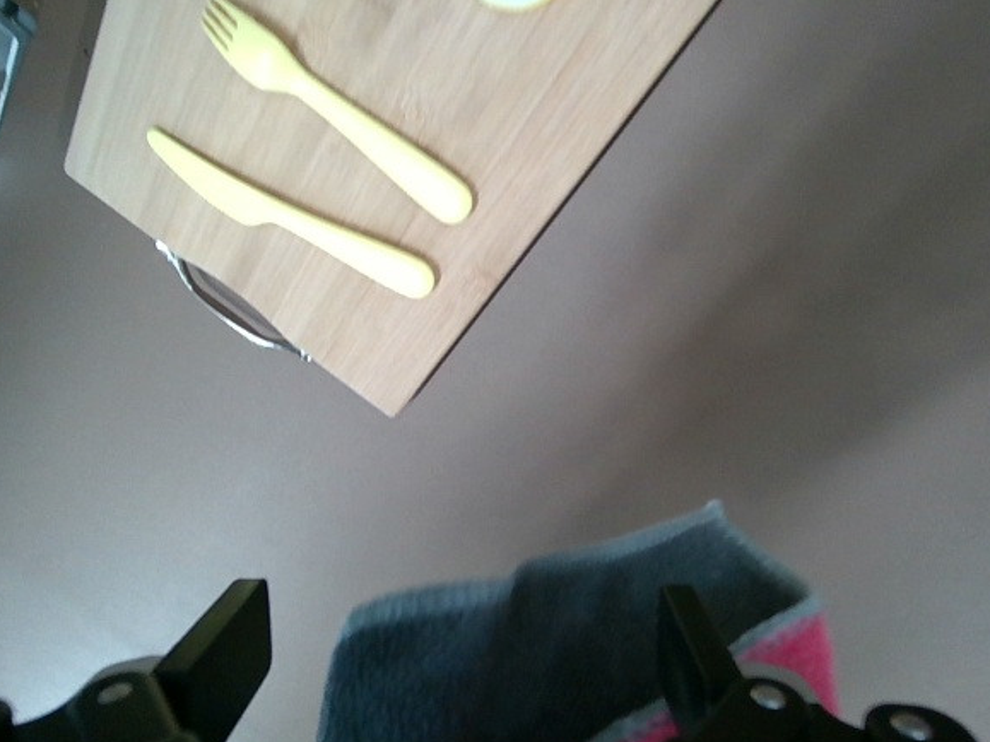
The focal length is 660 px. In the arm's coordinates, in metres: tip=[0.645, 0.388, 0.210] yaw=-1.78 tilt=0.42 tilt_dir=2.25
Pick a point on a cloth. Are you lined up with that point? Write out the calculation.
Cloth: pixel (512, 669)
Where the gripper would land: (597, 307)
Gap right in the picture ≈ 0.009 m (measured in the arm's xy plane; from this camera angle, the point appears left of the landing spot)
Gap up in the picture ≈ -0.028 m
Picture right, in the arm's axes = (cos(yaw), sin(yaw)) = (cos(-1.78), sin(-1.78)) = (-0.208, -0.978)
Picture up, in the arm's axes = (-sin(yaw), cos(yaw)) = (0.978, -0.208)
Move = gap right · picture right + gap up · picture up = 0.009 · (-0.208, -0.978) + (-0.028) · (0.978, -0.208) = (-0.029, -0.003) m
New position = tip + move = (0.645, 0.388) + (-0.029, -0.003) = (0.616, 0.385) m
Length of the move = √((-0.029)² + (-0.003)²) = 0.029 m
Lined up (within 0.02 m)? 0.029 ≥ 0.02, so no
